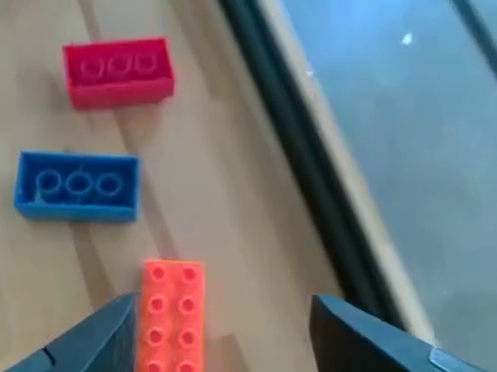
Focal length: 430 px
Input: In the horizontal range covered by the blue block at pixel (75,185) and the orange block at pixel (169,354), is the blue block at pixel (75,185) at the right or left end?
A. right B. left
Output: B
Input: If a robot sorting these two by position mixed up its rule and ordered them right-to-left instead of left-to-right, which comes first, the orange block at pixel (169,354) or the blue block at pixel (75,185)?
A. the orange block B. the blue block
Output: A
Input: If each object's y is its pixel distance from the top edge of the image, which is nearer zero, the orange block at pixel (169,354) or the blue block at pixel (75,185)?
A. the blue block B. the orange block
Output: A
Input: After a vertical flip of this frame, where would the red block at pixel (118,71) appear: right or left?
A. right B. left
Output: B
